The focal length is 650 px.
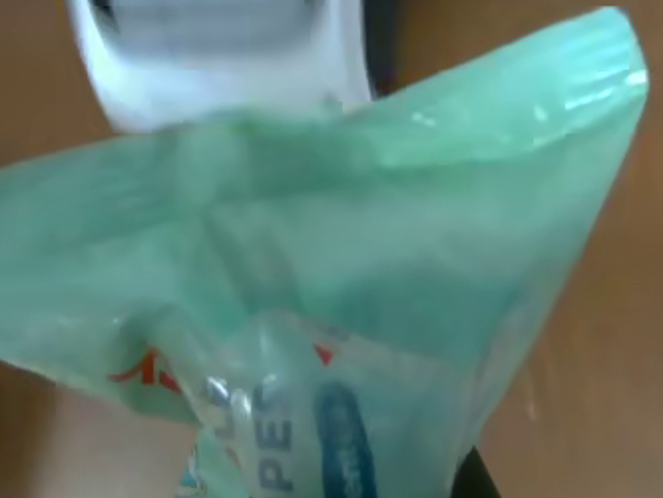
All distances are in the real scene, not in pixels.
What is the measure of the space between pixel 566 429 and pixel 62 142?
22.9cm

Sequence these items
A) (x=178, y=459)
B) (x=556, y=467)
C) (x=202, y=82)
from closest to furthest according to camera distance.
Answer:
(x=202, y=82) → (x=556, y=467) → (x=178, y=459)

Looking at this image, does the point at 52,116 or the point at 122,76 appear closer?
the point at 122,76

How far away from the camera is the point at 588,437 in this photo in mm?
202

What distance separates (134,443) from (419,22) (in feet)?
0.64

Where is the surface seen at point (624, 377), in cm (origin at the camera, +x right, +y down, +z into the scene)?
(9.2, 4.0, 19.9)

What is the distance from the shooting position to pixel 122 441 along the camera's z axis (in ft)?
0.87

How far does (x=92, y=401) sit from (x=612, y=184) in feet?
0.71

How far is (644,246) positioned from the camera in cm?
19.8

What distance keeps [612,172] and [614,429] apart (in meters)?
0.08

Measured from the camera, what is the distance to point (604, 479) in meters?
0.20

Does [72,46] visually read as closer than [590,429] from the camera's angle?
No

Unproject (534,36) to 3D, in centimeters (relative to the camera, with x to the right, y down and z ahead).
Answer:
(6.7, -7.0, 20.9)

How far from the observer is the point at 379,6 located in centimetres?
23.1

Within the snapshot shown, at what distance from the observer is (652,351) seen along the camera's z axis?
19.6 centimetres

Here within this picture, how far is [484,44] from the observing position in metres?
0.22

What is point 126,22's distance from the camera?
0.19 m
